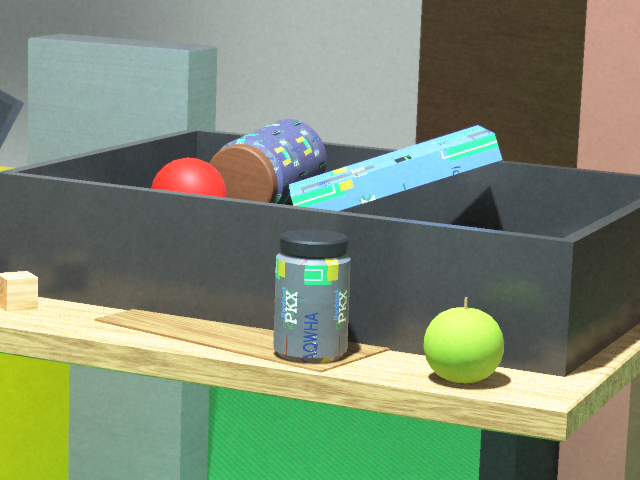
Q1. distance from the cube located at (18, 291) to the book located at (398, 170)?
[A] 0.2 m
[B] 0.4 m
A1. B

Q2. Depth reading at the point at (75, 125)?
[A] 3.9 m
[B] 2.4 m
[C] 6.1 m
A2. A

Q3. Estimate depth: the jar located at (312, 296).
[A] 2.9 m
[B] 1.6 m
A3. B

Q4. Work out how far the cube located at (18, 291) is from the camera's viewpoint.
[A] 1.8 m
[B] 1.2 m
A4. A

Q5. I want to know how far the point at (595, 183) is from the camera.
[A] 4.3 m
[B] 2.0 m
[C] 0.9 m
[D] 9.1 m
A5. B

Q6. What's the camera's distance to the book located at (398, 170)?
[A] 2.7 m
[B] 1.9 m
[C] 4.1 m
A6. B

Q7. Give the 3D distance separating the point at (86, 400) and the jar located at (312, 296).
[A] 1.2 m
[B] 2.4 m
A7. B

Q8. For this photo, is the point at (86, 400) or the point at (203, 238) closer to the camera?
[A] the point at (203, 238)
[B] the point at (86, 400)
A8. A

